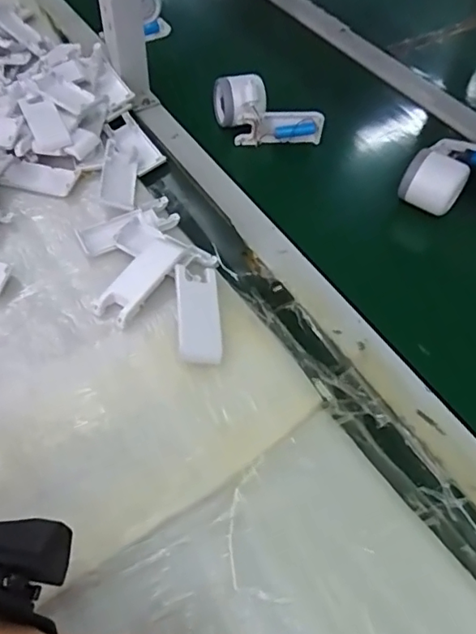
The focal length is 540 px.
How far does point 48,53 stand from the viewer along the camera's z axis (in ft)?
2.425

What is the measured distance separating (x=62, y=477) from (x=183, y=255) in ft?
0.760

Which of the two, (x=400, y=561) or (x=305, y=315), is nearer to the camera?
(x=400, y=561)

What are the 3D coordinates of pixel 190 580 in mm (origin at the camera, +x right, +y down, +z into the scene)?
(-34, 183, 373)

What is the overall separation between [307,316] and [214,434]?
0.497 feet

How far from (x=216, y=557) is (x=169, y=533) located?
3.8cm

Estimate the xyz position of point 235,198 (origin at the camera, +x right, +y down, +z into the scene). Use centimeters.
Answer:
(-0.4, -13.1, 59.1)

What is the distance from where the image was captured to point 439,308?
0.599 meters

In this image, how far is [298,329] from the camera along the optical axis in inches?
19.90

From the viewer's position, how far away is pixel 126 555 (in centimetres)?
37.5

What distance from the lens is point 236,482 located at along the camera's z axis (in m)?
0.410

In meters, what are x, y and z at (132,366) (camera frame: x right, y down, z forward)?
(-0.092, 0.043, 0.458)

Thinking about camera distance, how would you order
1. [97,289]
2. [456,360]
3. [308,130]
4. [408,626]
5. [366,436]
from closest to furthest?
1. [408,626]
2. [366,436]
3. [97,289]
4. [456,360]
5. [308,130]

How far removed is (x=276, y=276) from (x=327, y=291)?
5.1cm

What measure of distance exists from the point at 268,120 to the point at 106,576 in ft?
1.697

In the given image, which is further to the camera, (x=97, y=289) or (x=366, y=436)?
(x=97, y=289)

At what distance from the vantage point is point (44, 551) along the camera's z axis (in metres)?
0.268

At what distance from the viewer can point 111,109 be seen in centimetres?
65.1

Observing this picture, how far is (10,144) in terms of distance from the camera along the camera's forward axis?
58.6 cm

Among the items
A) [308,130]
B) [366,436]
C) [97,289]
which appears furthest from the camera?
[308,130]

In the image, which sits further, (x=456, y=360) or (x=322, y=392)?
(x=456, y=360)

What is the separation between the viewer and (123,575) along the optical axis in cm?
36.9

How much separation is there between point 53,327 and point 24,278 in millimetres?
71
